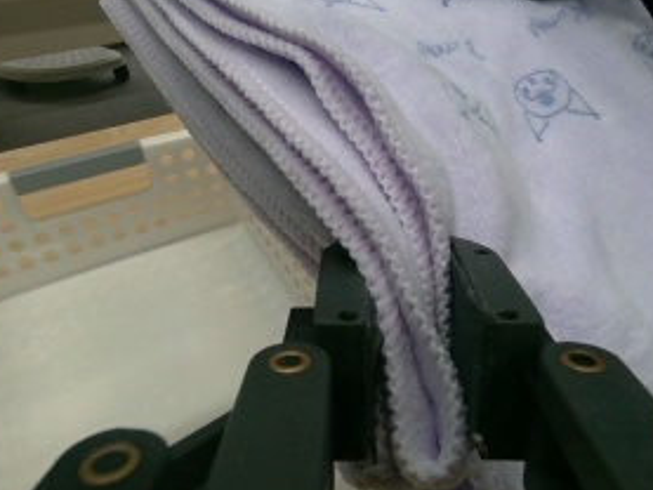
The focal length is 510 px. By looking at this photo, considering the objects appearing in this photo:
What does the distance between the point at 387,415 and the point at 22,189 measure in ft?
1.033

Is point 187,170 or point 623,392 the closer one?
point 623,392

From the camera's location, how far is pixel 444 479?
81 mm

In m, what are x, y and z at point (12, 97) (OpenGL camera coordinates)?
(-1.040, 0.490, -1.750)

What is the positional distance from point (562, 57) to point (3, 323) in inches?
13.81

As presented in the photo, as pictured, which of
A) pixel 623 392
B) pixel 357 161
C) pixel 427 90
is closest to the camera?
pixel 623 392

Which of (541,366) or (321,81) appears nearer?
(541,366)

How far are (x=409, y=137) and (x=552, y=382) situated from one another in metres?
0.053

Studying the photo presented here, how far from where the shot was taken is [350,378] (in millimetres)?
76

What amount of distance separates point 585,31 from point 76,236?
0.322 metres

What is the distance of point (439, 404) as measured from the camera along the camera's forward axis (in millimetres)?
85

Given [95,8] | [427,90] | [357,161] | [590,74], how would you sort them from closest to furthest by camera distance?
[357,161]
[427,90]
[590,74]
[95,8]

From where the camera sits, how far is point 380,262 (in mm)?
91

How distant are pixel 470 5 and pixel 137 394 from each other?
262mm

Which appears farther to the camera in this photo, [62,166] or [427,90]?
[62,166]

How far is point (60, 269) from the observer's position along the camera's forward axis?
14.14 inches

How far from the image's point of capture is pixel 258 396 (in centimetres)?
6.3

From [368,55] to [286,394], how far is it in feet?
0.315

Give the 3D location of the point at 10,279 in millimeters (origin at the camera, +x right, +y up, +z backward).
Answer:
(-208, -23, -346)

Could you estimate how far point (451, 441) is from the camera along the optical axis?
3.24 inches

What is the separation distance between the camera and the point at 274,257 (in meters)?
0.362

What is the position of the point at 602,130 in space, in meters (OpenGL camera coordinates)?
(0.090, 0.037, -0.162)

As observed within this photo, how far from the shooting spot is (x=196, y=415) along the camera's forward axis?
28.8cm
